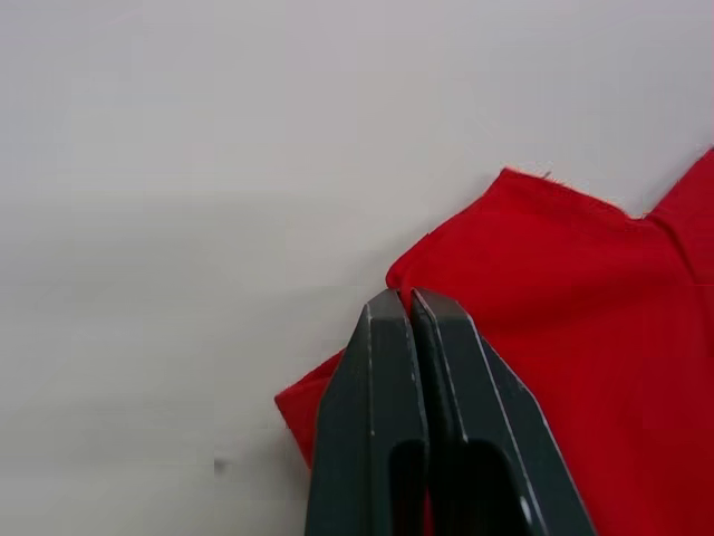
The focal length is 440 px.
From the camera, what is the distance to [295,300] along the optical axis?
0.118m

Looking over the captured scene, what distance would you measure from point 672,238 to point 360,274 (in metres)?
0.097

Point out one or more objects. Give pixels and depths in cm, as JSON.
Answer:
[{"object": "cloth", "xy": [536, 292], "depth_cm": 11.5}]

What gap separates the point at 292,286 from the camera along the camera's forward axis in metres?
0.121

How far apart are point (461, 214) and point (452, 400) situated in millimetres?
80

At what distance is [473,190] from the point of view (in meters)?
0.141

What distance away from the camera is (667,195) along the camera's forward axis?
0.144m

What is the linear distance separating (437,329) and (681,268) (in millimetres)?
100

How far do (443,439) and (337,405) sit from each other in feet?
0.049

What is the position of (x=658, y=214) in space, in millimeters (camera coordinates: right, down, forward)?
(95, -16, 137)

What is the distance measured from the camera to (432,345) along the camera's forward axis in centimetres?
6.9

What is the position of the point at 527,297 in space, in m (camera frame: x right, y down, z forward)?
(0.044, 0.008, 0.115)

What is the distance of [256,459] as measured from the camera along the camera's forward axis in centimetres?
9.3

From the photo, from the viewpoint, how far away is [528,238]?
4.95 inches

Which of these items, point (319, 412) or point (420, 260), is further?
point (420, 260)

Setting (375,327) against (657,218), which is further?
(657,218)

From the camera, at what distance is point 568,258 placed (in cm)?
12.3

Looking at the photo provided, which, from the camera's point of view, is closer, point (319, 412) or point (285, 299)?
point (319, 412)
